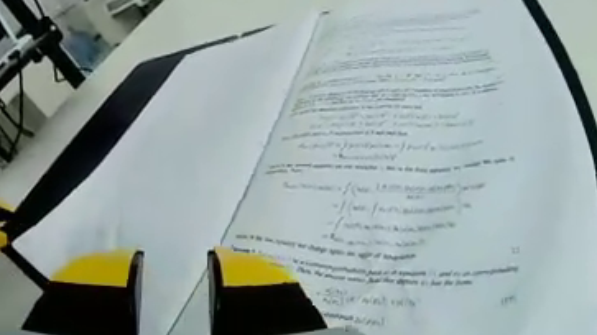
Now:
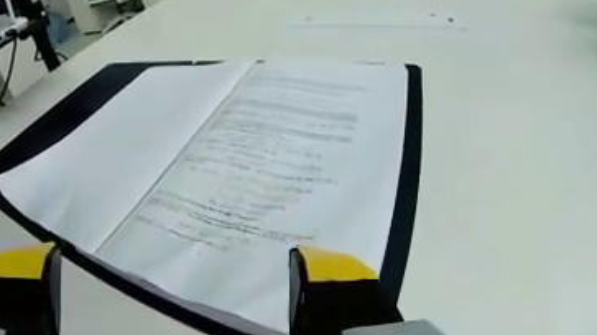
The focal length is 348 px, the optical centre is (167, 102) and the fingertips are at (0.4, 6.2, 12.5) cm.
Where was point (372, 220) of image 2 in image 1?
[582, 203]
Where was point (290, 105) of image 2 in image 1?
[393, 57]
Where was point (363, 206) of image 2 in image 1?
[564, 185]
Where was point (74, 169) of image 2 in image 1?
[118, 203]
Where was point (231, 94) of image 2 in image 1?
[304, 60]
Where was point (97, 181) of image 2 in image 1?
[150, 217]
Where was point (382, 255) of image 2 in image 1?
out of view
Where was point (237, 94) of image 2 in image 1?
[314, 58]
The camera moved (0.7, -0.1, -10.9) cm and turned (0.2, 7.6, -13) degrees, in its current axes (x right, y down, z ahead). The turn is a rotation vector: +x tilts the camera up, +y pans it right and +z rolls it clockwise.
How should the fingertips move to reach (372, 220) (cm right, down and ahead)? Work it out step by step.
In image 1: (582, 203)
Lens distortion: too large to triangulate
Depth by eye ~ 18.0 cm
Right of the camera ~ 12.7 cm
Down from the camera ~ 7.3 cm
From the fingertips = (right, down, depth) - fingertips = (12.7, 7.3, 18.0) - (0.4, 6.2, 12.5) = (12.3, 1.1, 5.5) cm
Between the fingers? no
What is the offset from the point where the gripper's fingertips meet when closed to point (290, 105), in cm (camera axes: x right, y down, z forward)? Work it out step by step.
In image 1: (393, 57)
Lens distortion: too large to triangulate
Depth by eye ~ 31.6 cm
Right of the camera ~ 11.6 cm
Down from the camera ~ 0.3 cm
From the fingertips = (right, down, depth) - fingertips = (11.6, 0.3, 31.6) - (0.4, 6.2, 12.5) = (11.2, -5.9, 19.1) cm
Between the fingers? no
